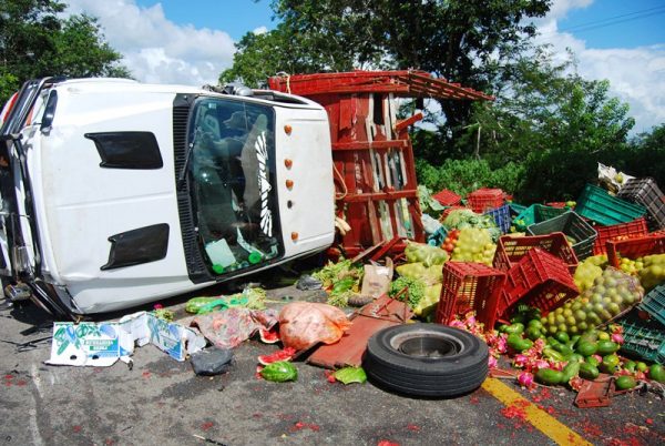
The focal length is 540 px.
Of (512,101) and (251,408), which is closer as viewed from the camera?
(251,408)

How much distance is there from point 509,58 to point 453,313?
1403cm

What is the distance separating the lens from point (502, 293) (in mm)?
5203

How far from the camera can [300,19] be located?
18578 mm

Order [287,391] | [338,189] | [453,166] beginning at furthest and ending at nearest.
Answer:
[453,166]
[338,189]
[287,391]

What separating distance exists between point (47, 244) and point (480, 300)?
154 inches

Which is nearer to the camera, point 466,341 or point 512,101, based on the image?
point 466,341

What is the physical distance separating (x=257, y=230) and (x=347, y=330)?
1.61m

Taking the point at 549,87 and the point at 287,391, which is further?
the point at 549,87

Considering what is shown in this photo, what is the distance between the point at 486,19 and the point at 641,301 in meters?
12.9

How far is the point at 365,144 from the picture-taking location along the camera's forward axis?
7.20 metres

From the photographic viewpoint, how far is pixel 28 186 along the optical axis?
4.62 m

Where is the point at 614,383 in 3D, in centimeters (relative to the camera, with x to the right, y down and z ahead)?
(224, 127, 427)

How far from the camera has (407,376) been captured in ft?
13.2

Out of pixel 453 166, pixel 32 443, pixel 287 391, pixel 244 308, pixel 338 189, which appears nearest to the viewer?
pixel 32 443

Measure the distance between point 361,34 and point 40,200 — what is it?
15.0 m

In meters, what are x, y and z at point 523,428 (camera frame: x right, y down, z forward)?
(1.31, 1.40, 3.67)

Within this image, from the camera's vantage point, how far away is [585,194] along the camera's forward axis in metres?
7.87

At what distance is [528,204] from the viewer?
37.2 feet

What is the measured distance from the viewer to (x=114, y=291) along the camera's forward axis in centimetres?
505

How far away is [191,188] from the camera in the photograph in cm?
539

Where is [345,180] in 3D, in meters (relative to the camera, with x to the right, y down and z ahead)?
(0.17, -0.58, 7.34)

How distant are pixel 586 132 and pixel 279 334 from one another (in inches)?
473
